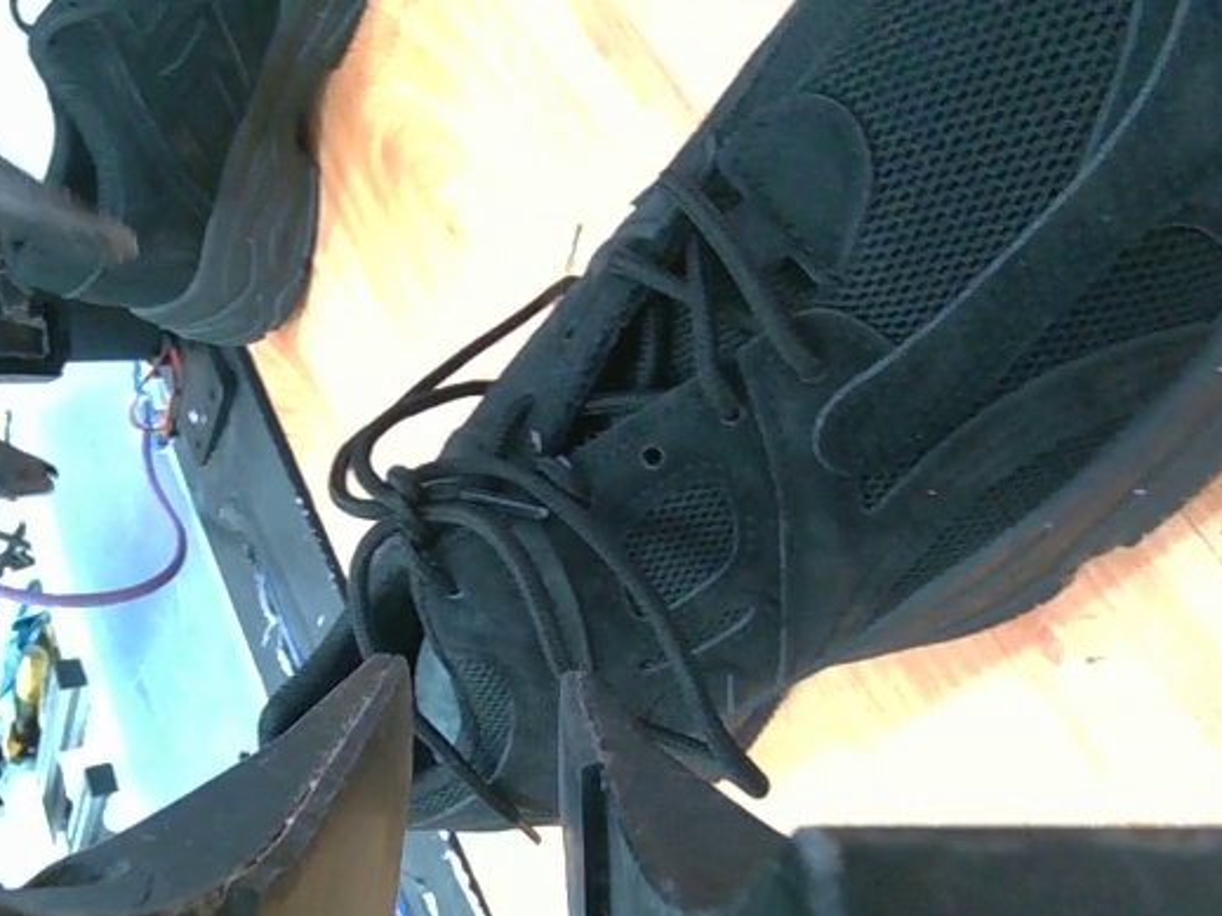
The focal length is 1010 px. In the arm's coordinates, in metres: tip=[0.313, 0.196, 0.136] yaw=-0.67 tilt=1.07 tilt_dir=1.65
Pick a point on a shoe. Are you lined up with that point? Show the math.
Shoe: at (182, 81)
Where the gripper would land if lowered straight down: (757, 616)
Offset right in the image: about -0.276 m
Offset up in the image: about 0.154 m
Image right, in the arm's axes = (cos(yaw), sin(yaw)) = (cos(-0.67), sin(-0.67)) = (0.784, -0.621)
Image up, in the arm's axes = (-sin(yaw), cos(yaw)) = (0.621, 0.784)
Move = offset right * image right + offset up * image up = -0.276 * (0.784, -0.621) + 0.154 * (0.621, 0.784) = (-0.121, 0.292) m
New position = tip + move = (0.313, 0.196) + (-0.121, 0.292) = (0.192, 0.488) m
Distance to move = sqrt((-0.121)^2 + 0.292^2) = 0.316 m
Lined up (within 0.02 m)? 0.316 >= 0.02, so no
